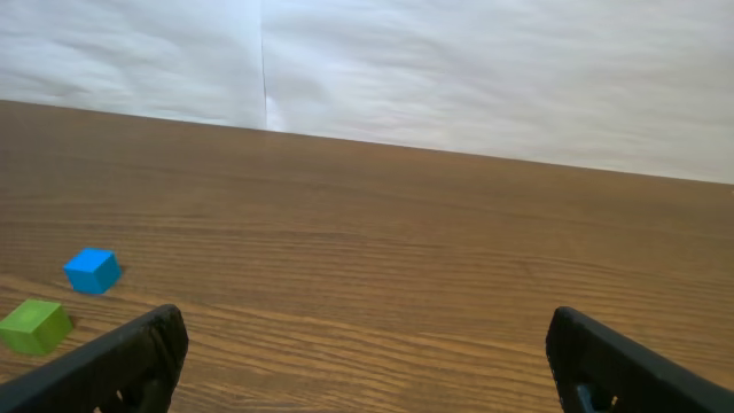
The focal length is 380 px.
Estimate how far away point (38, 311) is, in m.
0.266
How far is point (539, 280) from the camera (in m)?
0.377
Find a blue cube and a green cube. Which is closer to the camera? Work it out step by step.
Blue cube: at (93, 272), depth ≈ 30.6 cm
Green cube: at (33, 327), depth ≈ 25.4 cm
Comparison: 25.4 < 30.6
Closer: green cube
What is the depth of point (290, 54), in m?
0.576
